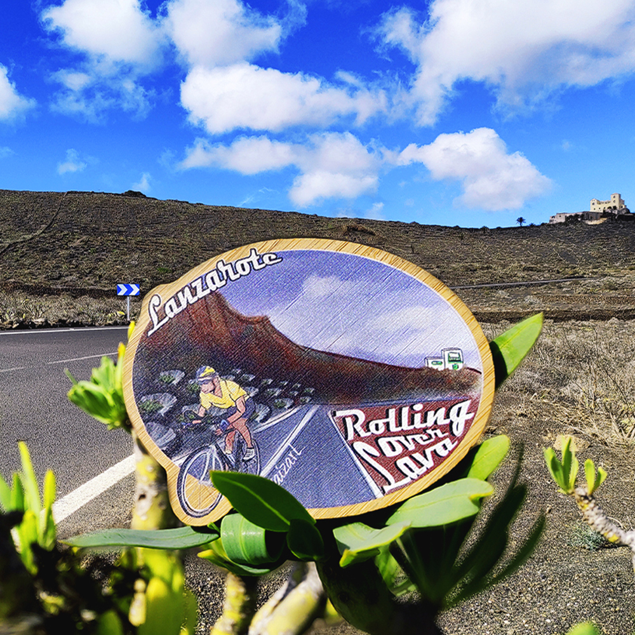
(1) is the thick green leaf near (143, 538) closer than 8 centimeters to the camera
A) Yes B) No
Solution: B
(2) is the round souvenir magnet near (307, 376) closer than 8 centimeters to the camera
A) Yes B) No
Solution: B
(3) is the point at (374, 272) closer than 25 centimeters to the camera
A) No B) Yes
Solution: B
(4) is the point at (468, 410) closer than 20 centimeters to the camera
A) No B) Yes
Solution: B
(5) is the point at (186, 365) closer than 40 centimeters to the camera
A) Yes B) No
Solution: A
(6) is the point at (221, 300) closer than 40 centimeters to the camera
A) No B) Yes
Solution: B
